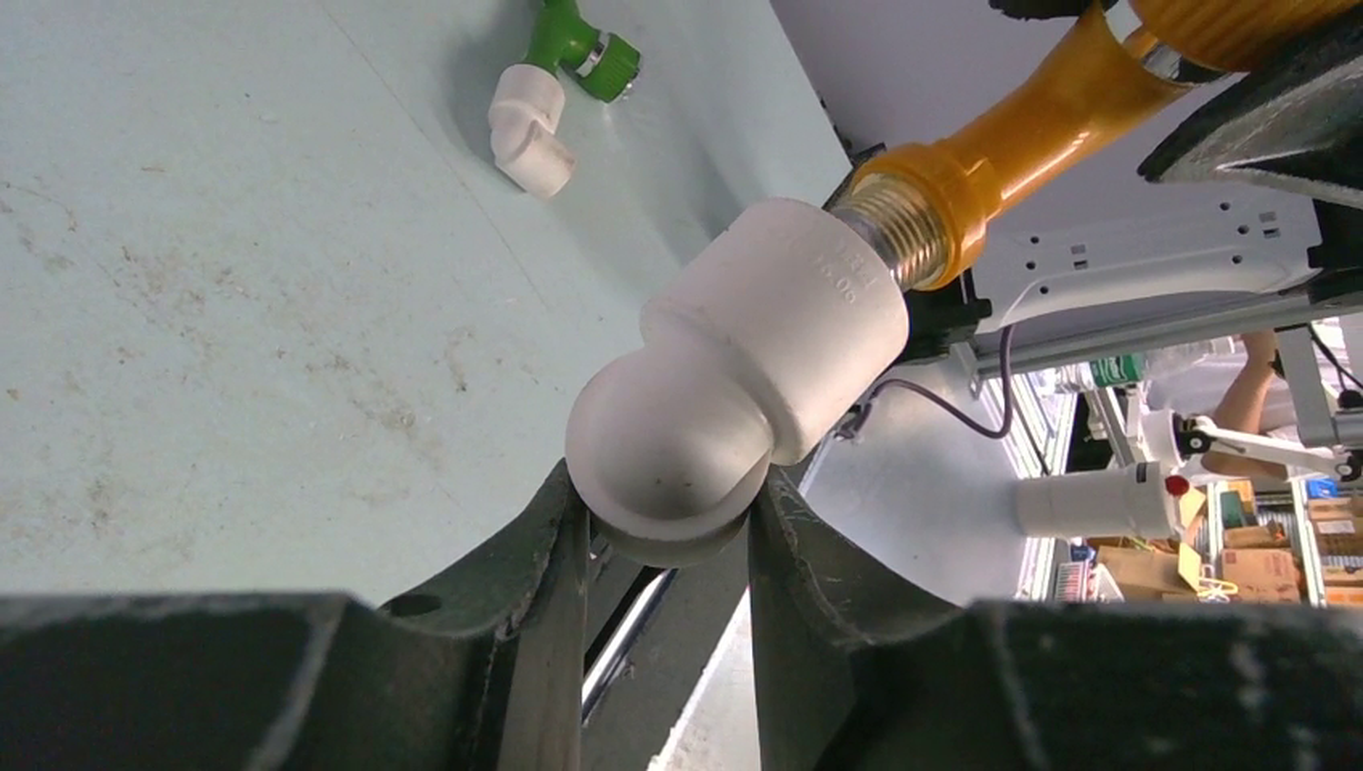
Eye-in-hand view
Q: If this were one lens of a stereo pair, which would show the smaller disparity between left and right images: the white elbow fitting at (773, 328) or the green faucet?
[1] the green faucet
[2] the white elbow fitting
A: [1] the green faucet
Q: Would a line sliding down from the top of the photo reach the green faucet before the white elbow fitting?
[1] yes
[2] no
A: [1] yes
